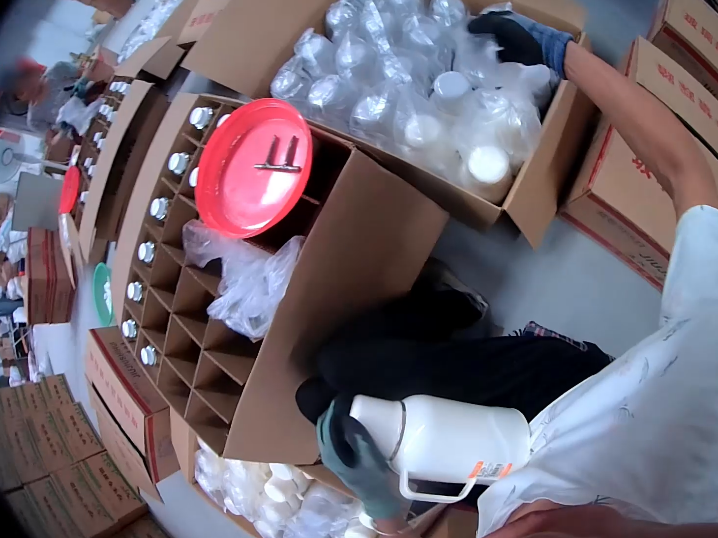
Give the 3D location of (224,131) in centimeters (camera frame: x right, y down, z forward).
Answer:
(-24.7, -23.9, 45.9)

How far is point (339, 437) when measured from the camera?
0.306 meters

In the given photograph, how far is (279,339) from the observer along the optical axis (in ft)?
1.526

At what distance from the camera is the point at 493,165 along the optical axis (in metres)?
0.487

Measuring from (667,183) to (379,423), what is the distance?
42.4 centimetres

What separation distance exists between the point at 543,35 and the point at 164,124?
0.871 meters

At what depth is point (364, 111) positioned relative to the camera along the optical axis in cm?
58.1

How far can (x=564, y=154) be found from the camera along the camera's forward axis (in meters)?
0.527

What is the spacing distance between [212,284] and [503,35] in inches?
24.37

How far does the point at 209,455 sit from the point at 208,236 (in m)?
0.814

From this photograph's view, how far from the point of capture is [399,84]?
21.40 inches

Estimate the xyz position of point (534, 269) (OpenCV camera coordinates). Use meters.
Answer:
(0.448, 0.003, 0.684)

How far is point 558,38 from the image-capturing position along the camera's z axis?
0.693 feet

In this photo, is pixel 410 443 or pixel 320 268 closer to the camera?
pixel 410 443

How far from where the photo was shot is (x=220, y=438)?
0.501 metres

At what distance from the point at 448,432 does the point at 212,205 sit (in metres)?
0.494

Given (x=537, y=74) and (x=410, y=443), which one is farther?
(x=537, y=74)

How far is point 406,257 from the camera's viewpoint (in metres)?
0.503

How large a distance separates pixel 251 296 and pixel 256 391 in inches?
6.68

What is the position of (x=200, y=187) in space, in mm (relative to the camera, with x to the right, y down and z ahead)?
(-281, -137, 461)
